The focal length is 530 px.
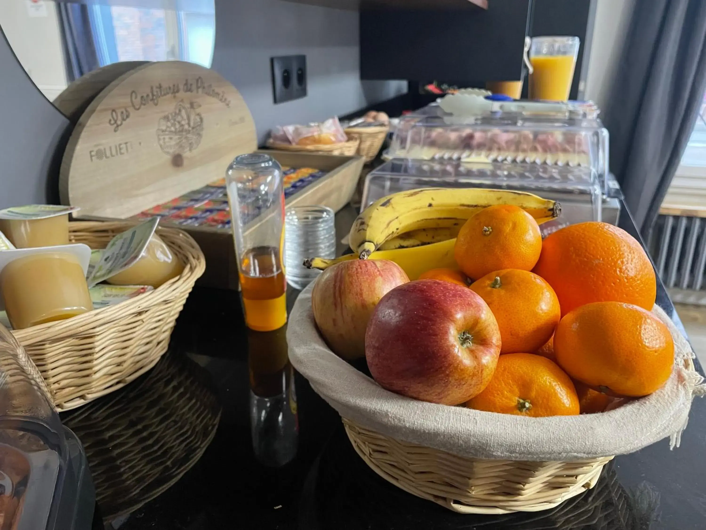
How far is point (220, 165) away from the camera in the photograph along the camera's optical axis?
1.12m

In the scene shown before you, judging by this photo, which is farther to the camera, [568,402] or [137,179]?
[137,179]

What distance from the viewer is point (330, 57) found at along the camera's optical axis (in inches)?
61.0

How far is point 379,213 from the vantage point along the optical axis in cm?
69

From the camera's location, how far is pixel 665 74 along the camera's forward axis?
203 centimetres

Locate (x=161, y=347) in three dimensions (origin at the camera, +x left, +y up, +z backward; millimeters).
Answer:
(226, -97, -619)

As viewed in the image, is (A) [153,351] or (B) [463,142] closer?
(A) [153,351]

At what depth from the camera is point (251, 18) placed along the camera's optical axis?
1.18m

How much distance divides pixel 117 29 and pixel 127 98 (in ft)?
0.35

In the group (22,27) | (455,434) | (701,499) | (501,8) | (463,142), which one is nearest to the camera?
(455,434)

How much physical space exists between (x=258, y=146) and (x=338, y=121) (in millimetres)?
322

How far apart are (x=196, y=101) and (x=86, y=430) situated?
27.0 inches

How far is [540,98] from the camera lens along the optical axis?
169 centimetres

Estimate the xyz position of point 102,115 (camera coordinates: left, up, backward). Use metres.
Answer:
(0.38, 0.23, -0.79)

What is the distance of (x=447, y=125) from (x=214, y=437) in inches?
34.0

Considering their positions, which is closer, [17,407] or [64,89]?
[17,407]

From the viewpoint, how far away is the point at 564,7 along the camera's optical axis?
1.78 m

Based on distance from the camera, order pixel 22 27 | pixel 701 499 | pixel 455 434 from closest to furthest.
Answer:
pixel 455 434
pixel 701 499
pixel 22 27

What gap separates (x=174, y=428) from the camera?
1.75 ft

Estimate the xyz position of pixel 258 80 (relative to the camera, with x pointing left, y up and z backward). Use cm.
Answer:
(22, 44, -124)

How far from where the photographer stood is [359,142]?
1384mm

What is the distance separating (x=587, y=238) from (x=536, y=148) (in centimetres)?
62

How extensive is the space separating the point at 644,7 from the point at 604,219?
60.5 inches
